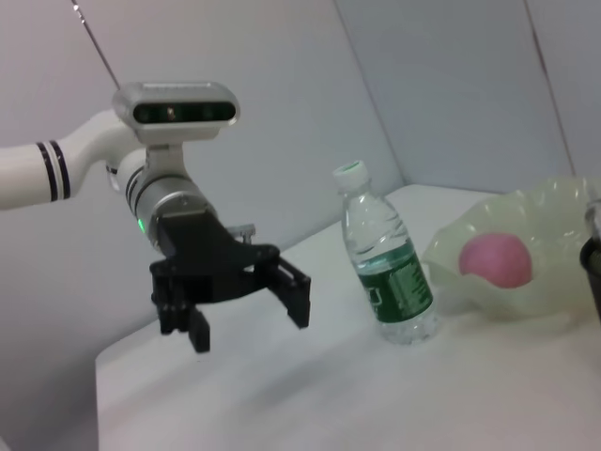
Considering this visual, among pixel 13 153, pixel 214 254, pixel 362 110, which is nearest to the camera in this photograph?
pixel 214 254

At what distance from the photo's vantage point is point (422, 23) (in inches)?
30.07

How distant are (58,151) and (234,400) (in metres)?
0.293

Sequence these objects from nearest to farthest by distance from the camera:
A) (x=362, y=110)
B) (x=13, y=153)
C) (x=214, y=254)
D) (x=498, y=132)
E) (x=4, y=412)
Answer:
(x=214, y=254) → (x=13, y=153) → (x=498, y=132) → (x=4, y=412) → (x=362, y=110)

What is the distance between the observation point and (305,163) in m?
0.958

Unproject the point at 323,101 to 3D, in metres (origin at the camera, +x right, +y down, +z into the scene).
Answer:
(0.028, -0.210, 0.953)

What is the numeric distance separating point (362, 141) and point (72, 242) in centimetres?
49.6

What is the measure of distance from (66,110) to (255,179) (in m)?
0.297

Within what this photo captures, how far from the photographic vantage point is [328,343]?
1.989 ft

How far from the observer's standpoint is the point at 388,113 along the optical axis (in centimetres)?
95.7

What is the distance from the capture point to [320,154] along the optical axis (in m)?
0.965

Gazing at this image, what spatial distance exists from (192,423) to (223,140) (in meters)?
0.472

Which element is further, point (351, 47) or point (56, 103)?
point (351, 47)

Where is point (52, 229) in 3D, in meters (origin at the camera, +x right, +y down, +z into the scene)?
(-0.371, 0.004, 0.836)

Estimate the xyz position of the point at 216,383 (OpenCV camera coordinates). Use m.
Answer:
(-0.099, 0.171, 0.624)

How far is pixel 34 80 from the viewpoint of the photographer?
0.799 meters

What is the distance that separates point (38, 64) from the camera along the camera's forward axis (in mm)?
798

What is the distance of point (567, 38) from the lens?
0.574m

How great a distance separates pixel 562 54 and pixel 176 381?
1.818 ft

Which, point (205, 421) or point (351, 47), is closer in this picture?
point (205, 421)

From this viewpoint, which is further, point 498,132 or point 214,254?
point 498,132

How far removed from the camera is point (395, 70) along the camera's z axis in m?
0.875

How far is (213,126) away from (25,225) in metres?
0.498
